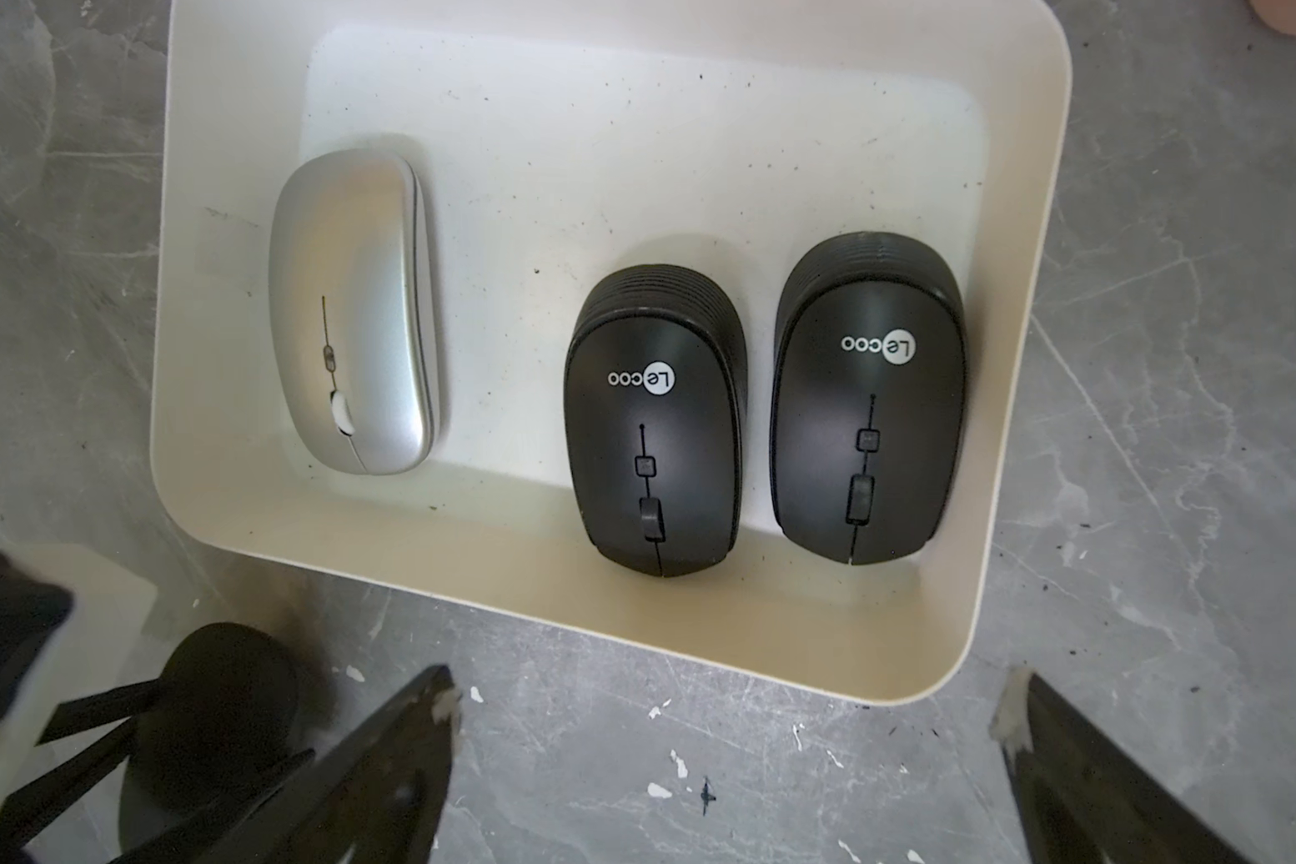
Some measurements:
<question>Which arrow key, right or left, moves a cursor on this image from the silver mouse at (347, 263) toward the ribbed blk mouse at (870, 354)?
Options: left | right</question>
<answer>right</answer>
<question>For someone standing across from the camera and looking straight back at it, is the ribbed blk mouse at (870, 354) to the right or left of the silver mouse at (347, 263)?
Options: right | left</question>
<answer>left</answer>
